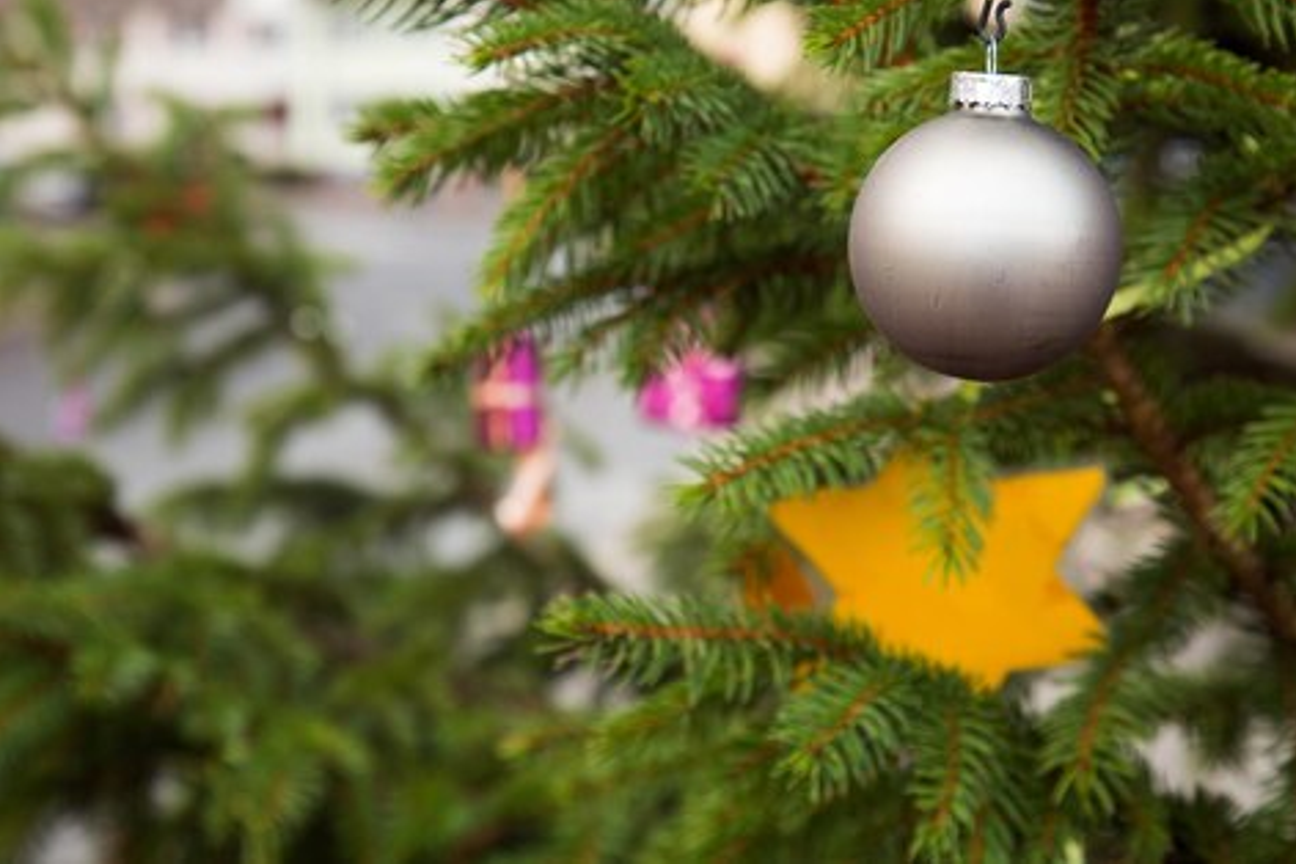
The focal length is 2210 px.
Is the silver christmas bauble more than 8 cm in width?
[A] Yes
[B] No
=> B
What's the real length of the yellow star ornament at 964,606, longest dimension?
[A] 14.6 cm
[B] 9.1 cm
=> B
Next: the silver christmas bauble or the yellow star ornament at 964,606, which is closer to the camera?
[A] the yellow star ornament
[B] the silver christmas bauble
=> B
